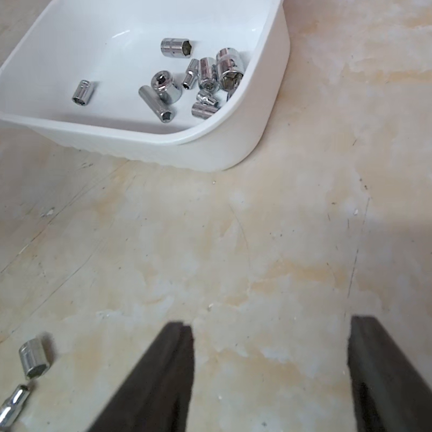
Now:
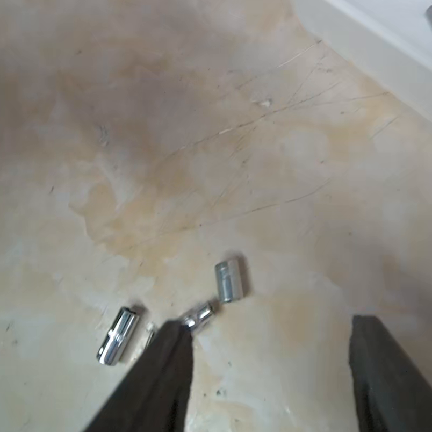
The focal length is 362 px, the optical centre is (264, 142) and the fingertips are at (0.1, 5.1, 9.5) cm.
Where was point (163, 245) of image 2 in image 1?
out of view
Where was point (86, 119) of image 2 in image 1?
out of view
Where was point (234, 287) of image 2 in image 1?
[35, 359]
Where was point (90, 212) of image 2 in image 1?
out of view
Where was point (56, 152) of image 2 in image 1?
out of view
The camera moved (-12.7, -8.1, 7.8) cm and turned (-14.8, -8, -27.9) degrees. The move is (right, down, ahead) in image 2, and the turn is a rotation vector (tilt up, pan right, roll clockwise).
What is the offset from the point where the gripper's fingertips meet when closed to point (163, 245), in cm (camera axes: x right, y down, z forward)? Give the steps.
Same point in image 1: out of view, so can't triangulate
Depth by eye: about 22.0 cm
Right of the camera: about -6.2 cm
Down from the camera: about 5.9 cm
From the fingertips = (right, down, depth) - fingertips = (-6.2, 5.9, 22.0) - (0.1, 5.1, 9.5) = (-6.3, 0.8, 12.5) cm
Between the fingers? no
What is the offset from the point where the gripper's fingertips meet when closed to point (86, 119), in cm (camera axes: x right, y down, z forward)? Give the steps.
Same point in image 1: out of view, so can't triangulate
Depth by eye: about 27.0 cm
Right of the camera = (x - centre x) * depth / focal length = (86 - 264) * 27.0 / 362 = -13.3 cm
Down from the camera = (y - centre y) * depth / focal length = (119 - 142) * 27.0 / 362 = -1.7 cm
From the fingertips = (right, down, depth) - fingertips = (-13.3, -1.7, 27.0) - (0.1, 5.1, 9.5) = (-13.4, -6.8, 17.5) cm
Between the fingers? no
